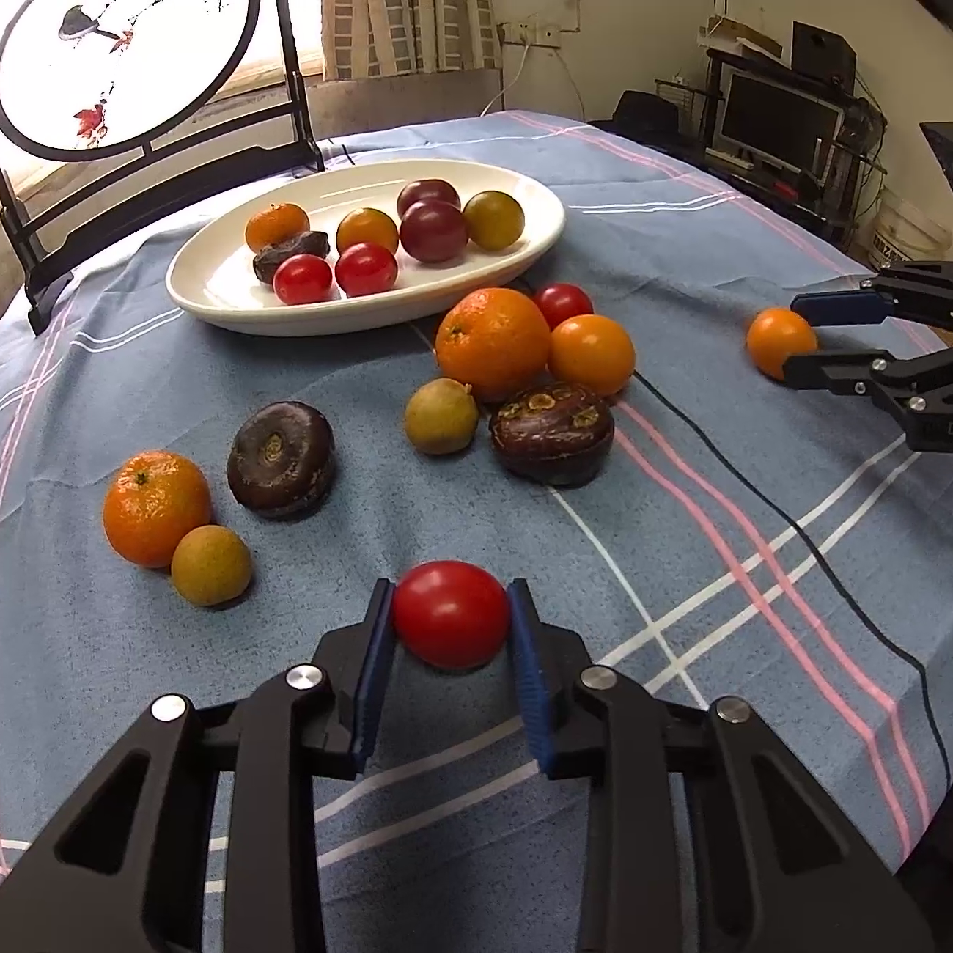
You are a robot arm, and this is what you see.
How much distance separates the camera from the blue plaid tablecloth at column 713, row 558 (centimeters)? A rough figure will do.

13 centimeters

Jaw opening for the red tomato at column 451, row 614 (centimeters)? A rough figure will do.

3 centimeters

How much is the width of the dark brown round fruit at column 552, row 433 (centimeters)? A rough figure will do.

4 centimeters

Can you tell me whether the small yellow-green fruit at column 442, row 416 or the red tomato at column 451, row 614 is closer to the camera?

the red tomato

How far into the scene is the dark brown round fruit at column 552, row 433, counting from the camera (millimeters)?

139 millimeters

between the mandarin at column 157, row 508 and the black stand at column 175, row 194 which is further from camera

the black stand

